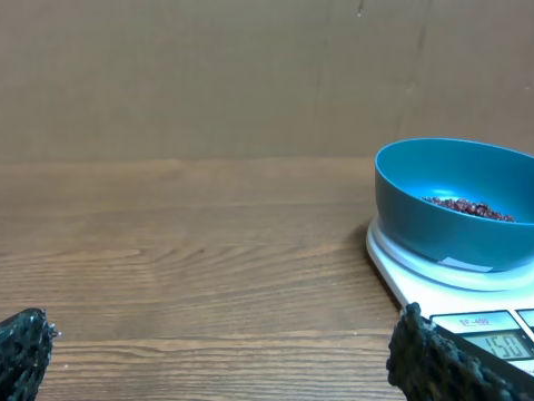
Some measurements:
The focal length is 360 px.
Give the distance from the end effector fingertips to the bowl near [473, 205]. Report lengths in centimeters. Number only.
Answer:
38.8
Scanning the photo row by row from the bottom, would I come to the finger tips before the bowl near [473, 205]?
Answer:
yes
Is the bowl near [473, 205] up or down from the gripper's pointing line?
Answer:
down
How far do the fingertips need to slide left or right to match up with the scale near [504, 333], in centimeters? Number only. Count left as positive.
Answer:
-21.3
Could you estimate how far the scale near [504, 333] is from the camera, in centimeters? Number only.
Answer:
27.4
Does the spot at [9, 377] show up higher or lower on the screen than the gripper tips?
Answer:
lower
